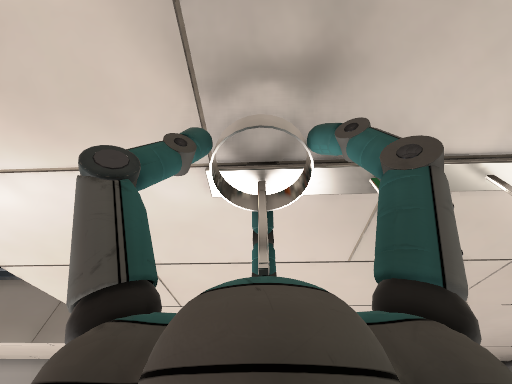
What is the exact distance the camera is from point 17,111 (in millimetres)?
173

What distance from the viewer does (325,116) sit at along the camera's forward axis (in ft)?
0.57

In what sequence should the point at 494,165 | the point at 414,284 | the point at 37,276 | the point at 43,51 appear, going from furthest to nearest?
the point at 37,276, the point at 494,165, the point at 43,51, the point at 414,284

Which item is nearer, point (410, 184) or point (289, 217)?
point (410, 184)

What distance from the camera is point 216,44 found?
5.53 inches

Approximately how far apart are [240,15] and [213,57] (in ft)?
0.10

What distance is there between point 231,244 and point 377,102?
0.26 metres

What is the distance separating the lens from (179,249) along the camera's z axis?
31.4cm

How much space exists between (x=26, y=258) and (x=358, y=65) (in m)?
0.56

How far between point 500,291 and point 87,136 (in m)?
0.76

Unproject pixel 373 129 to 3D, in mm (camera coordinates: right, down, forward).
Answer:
(64, -34, 105)

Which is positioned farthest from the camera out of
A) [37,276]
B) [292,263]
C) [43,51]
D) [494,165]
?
[37,276]

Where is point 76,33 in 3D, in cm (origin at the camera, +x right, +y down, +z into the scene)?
(-12.8, -11.3, 13.7)

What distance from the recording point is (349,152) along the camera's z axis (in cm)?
11.3

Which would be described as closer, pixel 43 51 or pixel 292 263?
pixel 43 51

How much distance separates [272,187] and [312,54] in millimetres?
124

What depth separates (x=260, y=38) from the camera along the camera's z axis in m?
0.14

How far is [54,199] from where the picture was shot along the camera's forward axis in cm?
24.3

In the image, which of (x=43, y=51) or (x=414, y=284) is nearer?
(x=414, y=284)

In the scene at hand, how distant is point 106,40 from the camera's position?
0.458ft

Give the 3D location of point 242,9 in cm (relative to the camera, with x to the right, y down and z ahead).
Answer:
(-0.9, -12.2, 12.8)

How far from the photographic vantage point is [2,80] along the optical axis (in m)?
0.16

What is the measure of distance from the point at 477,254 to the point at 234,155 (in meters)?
0.43
